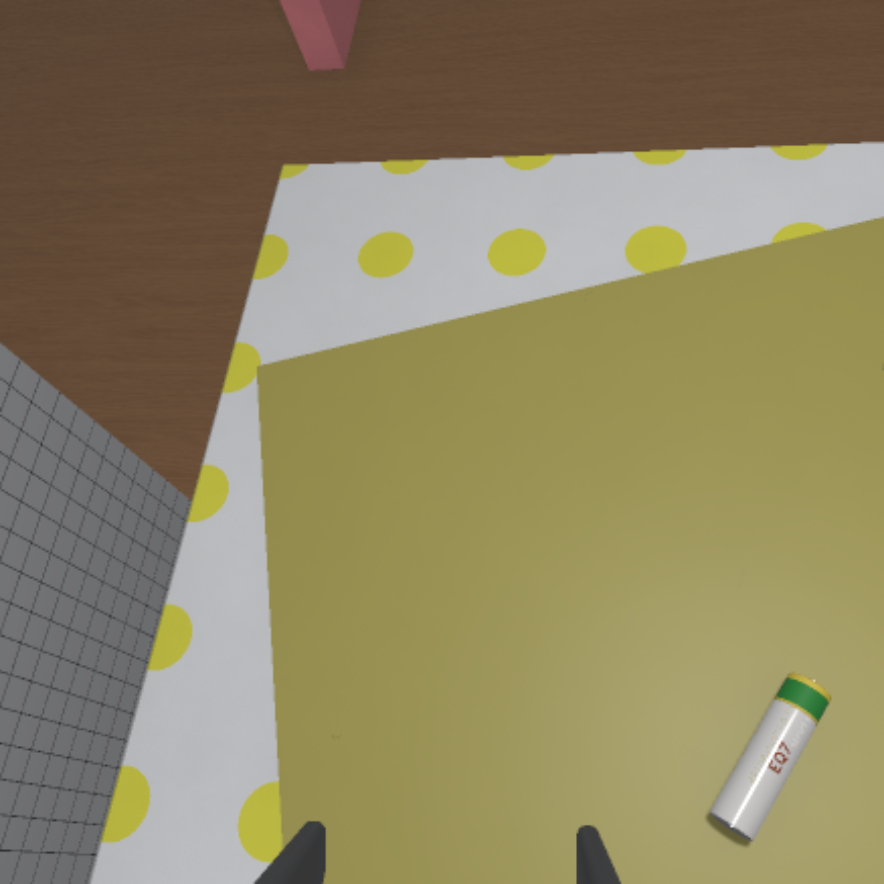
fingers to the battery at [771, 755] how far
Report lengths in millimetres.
131 mm.
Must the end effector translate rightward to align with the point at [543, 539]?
Yes.
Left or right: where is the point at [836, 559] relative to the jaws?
Right.
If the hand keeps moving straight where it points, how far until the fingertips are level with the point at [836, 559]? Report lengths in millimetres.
133 mm.
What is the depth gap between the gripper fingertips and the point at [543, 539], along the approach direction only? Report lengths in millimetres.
152 mm.
